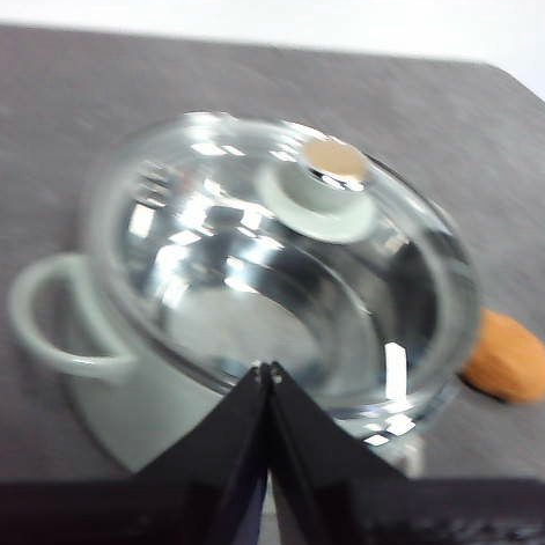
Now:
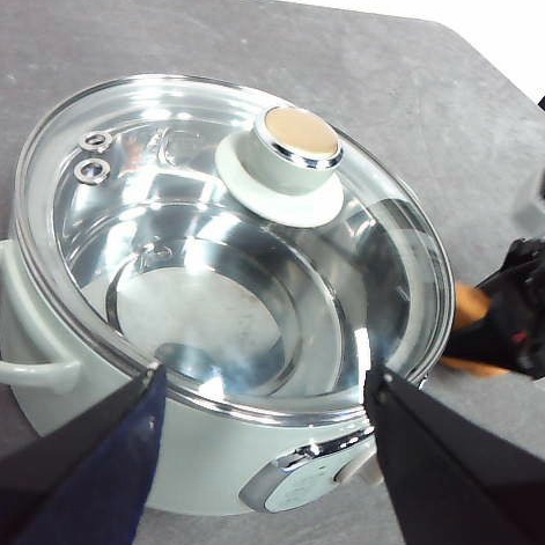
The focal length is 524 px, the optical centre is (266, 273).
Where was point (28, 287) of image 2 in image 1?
[92, 295]
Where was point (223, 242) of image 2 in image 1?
[268, 265]
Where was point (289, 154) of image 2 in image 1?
[324, 177]
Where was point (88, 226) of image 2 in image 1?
[148, 248]
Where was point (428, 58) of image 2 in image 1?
[475, 96]
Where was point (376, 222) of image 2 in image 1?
[412, 245]
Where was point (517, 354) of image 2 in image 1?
moved
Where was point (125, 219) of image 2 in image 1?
[180, 244]
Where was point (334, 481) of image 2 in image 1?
hidden
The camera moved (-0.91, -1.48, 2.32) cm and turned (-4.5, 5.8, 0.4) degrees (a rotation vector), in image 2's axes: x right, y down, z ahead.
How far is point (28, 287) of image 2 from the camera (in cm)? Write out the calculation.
Same point in image 1: (92, 295)
Lens distortion: small
With the camera's turn undone = (92, 295) rotated by (4.5, -5.8, -0.4) degrees = (31, 255)
Disparity in y = 255 - 287 = -32 px
Pixels from centre = 255 - 273 = -18 px
Depth = (focal length * move down - pixels from centre * move ahead) / disparity = (524 * (-1.48) - (-18) * 2.32) / (-32) = (-775.52 - (-41.76)) / (-32) = -733.76 / (-32) = 22.9 cm
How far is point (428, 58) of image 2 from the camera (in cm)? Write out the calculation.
Same point in image 1: (475, 96)
Lens distortion: small
With the camera's turn undone = (475, 96) rotated by (4.5, -5.8, -0.4) degrees = (420, 55)
Disparity in x = 420 - 428 = -8 px, too small to triangulate
Depth by eye: about 92.5 cm
